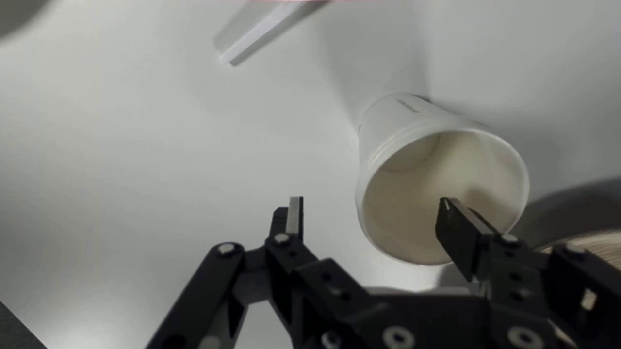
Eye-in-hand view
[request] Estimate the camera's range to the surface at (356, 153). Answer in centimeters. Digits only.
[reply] 25.3
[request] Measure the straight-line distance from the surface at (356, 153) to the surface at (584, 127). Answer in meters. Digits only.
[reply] 0.165
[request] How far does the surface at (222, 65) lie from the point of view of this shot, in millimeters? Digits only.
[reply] 224
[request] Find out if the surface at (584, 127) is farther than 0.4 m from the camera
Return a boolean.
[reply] false
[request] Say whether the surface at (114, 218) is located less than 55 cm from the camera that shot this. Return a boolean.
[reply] true
